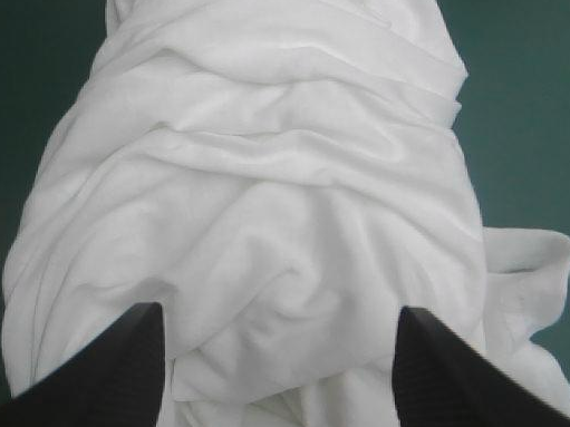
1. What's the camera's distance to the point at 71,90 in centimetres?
24.3 cm.
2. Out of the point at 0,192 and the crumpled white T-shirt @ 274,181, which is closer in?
The crumpled white T-shirt @ 274,181.
